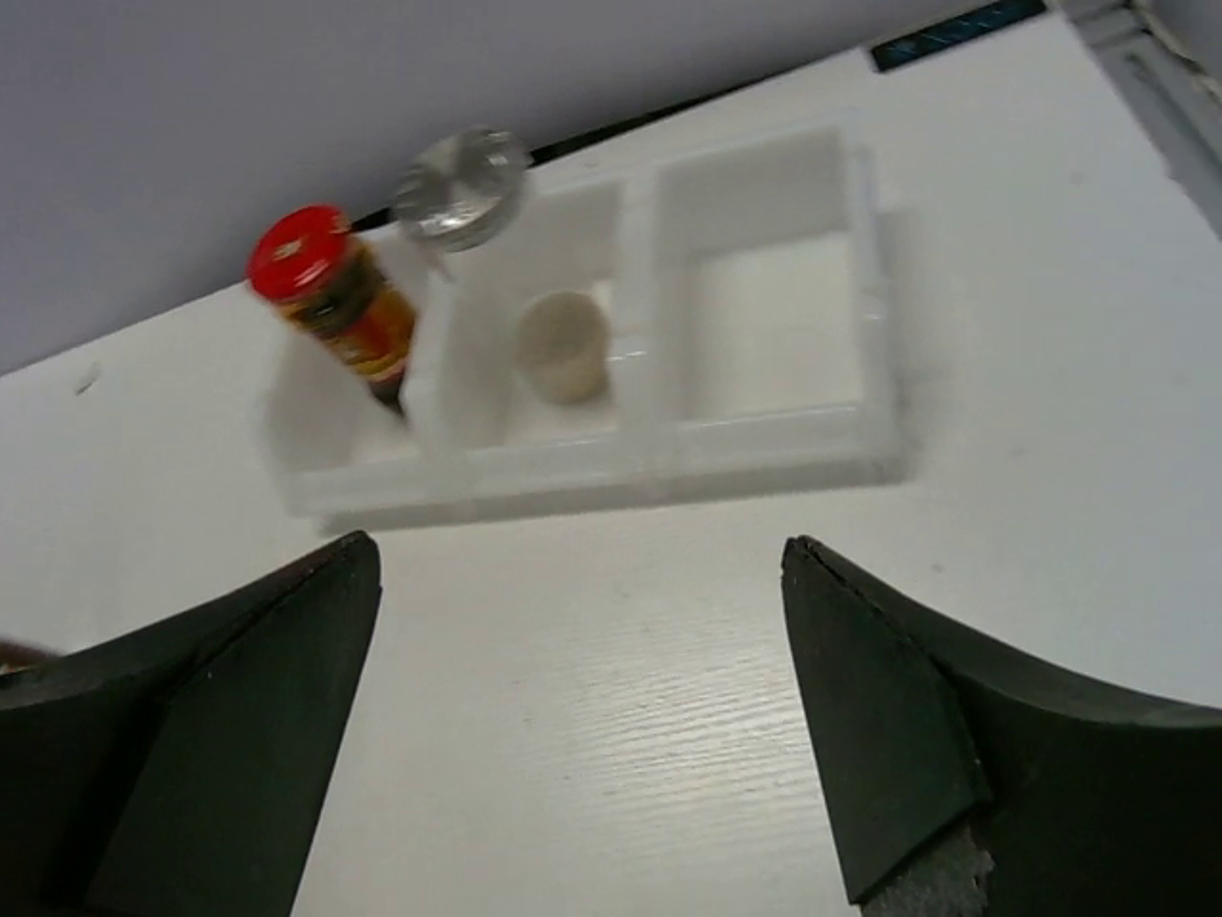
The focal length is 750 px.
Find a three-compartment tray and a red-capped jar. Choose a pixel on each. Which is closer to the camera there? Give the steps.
Three-compartment tray: pixel (728, 256), depth ≈ 47.3 cm
Red-capped jar: pixel (312, 268), depth ≈ 39.6 cm
Comparison: 39.6 < 47.3
Answer: red-capped jar
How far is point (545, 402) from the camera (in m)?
0.471
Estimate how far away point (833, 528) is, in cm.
37.3
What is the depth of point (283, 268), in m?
0.403
